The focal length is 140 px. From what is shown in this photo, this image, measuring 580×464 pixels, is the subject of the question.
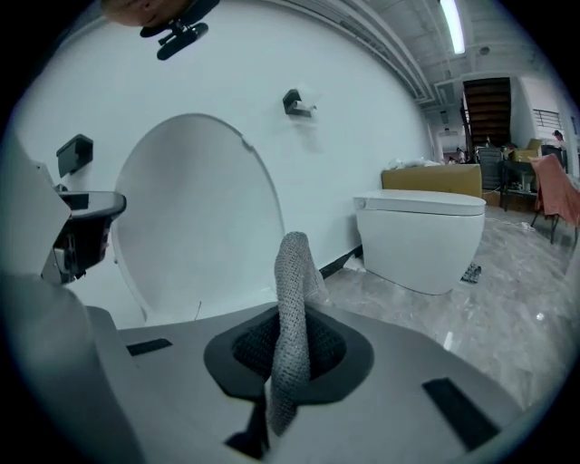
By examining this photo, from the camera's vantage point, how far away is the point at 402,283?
62.7 cm

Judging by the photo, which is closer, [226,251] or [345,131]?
[226,251]

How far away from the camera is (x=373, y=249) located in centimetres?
77.8

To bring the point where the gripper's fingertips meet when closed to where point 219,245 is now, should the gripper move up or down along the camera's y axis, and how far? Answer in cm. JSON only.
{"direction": "up", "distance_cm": 3.1}

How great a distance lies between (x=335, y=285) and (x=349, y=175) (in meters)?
0.764

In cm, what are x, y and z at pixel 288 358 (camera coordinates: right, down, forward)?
(-0.3, 7.9, 6.9)

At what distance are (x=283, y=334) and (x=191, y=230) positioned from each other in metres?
0.249

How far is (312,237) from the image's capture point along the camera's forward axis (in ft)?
2.657

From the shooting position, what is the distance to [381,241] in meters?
0.709

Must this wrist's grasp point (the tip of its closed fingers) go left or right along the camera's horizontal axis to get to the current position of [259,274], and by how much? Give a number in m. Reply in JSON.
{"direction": "left", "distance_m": 0.060}

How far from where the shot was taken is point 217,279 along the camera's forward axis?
0.233 meters

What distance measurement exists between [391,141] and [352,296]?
169.0 centimetres

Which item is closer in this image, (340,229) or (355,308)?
(355,308)

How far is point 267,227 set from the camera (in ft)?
0.887

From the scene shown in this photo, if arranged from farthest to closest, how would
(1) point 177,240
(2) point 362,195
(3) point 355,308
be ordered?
(2) point 362,195 > (3) point 355,308 > (1) point 177,240

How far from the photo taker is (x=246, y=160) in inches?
10.26

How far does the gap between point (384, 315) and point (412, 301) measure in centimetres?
18.5

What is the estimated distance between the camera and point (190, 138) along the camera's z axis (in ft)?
0.740

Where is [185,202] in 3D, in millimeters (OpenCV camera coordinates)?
(-215, -61, 226)

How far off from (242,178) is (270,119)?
593 mm

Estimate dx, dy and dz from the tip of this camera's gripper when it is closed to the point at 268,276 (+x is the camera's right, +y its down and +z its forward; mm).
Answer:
(-43, 33, 154)

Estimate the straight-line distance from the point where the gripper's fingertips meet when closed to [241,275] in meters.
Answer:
0.172

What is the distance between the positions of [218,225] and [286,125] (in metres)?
0.709

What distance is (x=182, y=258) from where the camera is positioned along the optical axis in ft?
0.704

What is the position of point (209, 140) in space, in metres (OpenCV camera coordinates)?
(-0.185, -0.206, 0.239)

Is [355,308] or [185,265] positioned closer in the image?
[185,265]

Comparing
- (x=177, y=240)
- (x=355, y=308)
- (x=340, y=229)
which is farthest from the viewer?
(x=340, y=229)
